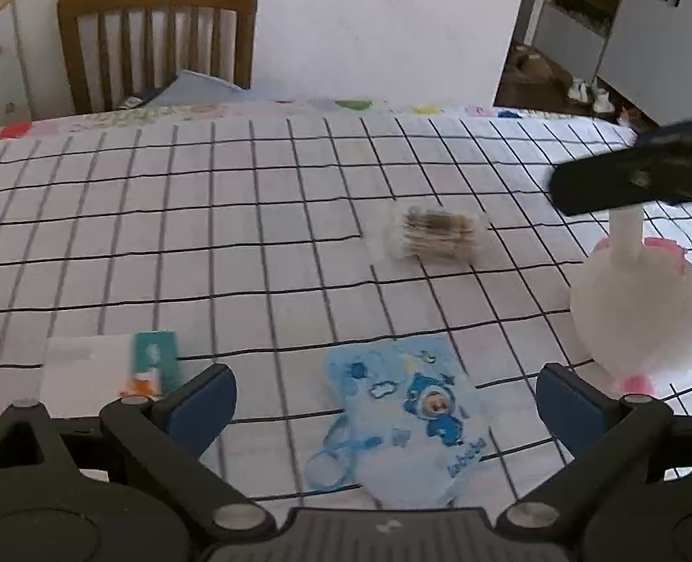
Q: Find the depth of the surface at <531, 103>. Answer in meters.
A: about 2.313 m
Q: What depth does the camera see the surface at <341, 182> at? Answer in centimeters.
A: about 42.9 cm
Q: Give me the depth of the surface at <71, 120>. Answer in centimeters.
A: about 46.7 cm
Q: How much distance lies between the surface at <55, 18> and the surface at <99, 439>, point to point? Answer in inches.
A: about 46.5 in
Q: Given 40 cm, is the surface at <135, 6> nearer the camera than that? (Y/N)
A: N
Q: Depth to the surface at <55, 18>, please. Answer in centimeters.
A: about 87.6 cm
